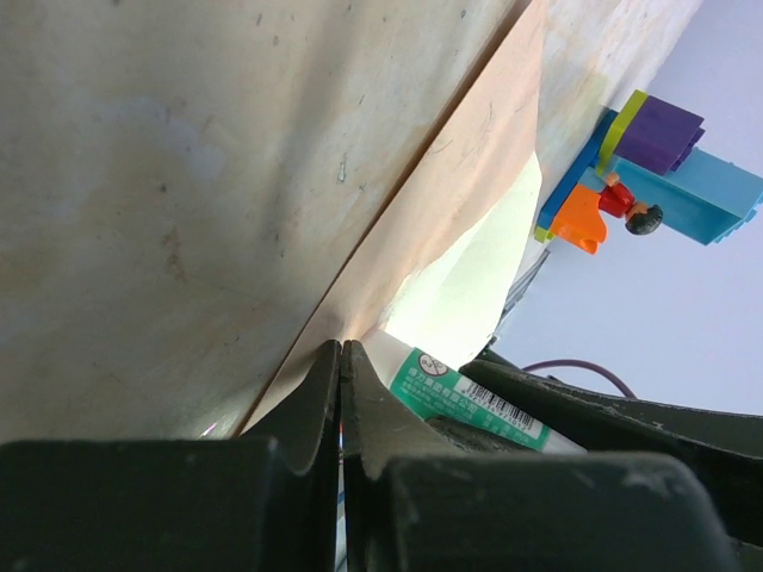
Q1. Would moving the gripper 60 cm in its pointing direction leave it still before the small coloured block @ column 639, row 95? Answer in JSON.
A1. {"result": false}

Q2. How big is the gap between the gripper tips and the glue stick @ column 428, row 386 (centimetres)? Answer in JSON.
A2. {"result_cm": 3.2}

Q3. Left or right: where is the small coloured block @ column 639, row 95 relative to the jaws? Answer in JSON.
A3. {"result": "right"}

